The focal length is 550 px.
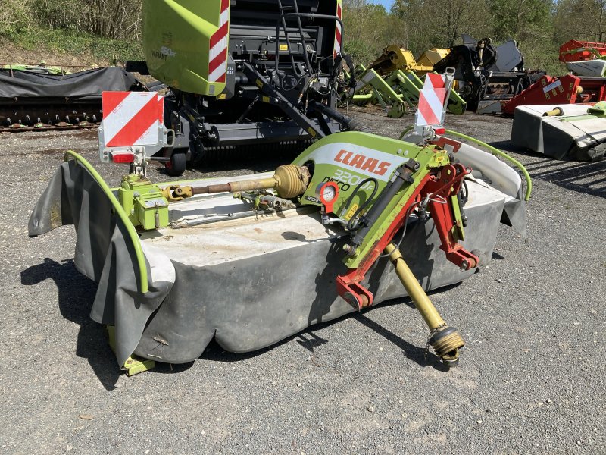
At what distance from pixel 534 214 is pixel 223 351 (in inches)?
161

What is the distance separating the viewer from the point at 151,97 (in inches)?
117

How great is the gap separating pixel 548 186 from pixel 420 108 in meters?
4.15

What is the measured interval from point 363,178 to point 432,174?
443mm

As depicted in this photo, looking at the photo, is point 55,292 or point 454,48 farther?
point 454,48

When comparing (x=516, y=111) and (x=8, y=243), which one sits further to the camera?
(x=516, y=111)

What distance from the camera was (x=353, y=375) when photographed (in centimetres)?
295

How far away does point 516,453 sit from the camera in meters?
2.47

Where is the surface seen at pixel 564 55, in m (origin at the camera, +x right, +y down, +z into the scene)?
(7.22, -4.73, 15.04)

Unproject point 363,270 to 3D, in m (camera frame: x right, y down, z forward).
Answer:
(0.33, 0.24, 3.01)

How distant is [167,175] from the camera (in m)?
6.52

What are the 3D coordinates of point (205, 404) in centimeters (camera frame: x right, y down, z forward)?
(-47, 86, 266)

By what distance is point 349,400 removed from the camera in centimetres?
276

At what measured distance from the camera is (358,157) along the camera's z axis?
3480 millimetres

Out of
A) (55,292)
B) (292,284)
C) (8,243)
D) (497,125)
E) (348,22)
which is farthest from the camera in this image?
(348,22)

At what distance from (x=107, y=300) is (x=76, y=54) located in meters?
12.9

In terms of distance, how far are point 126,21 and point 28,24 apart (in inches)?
125

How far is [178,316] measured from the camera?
272 cm

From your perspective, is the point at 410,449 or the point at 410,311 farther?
the point at 410,311

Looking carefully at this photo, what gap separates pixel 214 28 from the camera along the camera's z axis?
570 cm

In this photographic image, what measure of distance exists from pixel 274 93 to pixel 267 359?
3943 mm

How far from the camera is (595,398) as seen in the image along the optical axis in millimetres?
2863

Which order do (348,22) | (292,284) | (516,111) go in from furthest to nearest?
(348,22) > (516,111) > (292,284)
